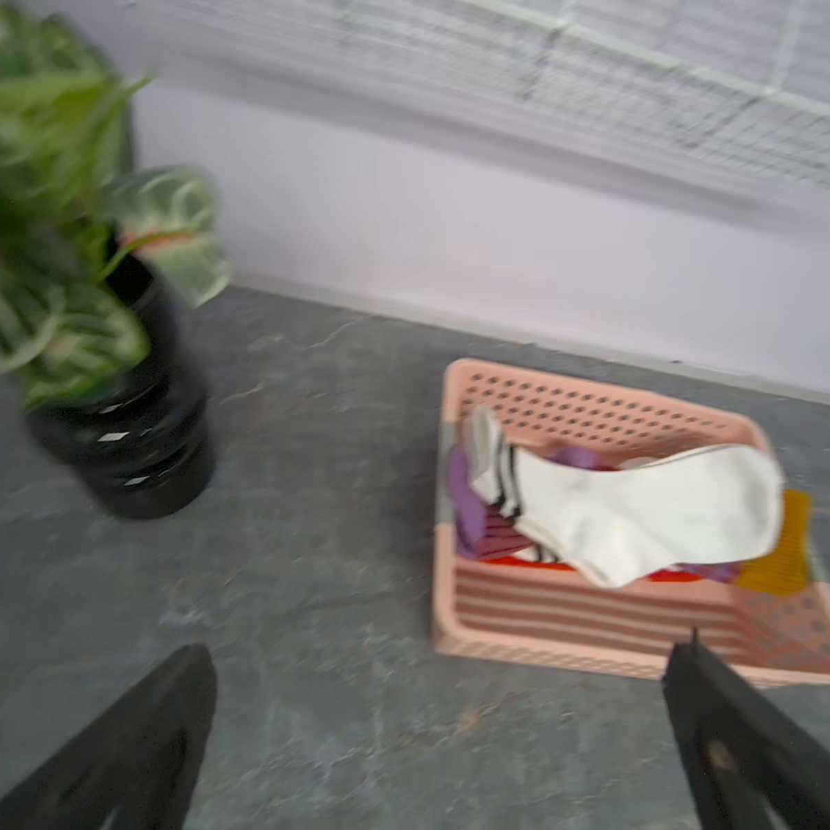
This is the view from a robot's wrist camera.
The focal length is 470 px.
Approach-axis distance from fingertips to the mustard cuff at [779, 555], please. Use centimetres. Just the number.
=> 21.3
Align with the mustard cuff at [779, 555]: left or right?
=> right
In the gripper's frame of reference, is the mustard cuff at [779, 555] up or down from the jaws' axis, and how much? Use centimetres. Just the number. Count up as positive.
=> -17.0
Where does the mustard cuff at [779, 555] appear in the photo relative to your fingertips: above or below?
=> above
